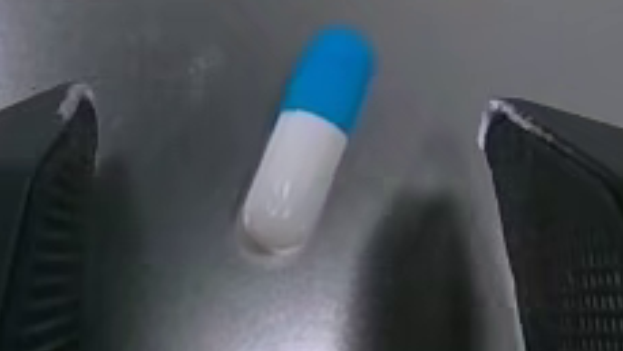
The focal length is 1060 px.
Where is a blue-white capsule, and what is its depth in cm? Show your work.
Position in the image: (327, 88)
Opposite edges: (266, 252), (350, 27)
Size in the image = √((350 − 266)² + (252 − 27)²) = 240 px
Actual size ≈ 2.5 cm
Distance from the camera = focal length × actual size ÷ size in the image = 1060 × 2.5 ÷ 240 = 11.0 cm
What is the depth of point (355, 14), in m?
0.12
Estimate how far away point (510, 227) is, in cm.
10.7
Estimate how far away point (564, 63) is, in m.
0.12
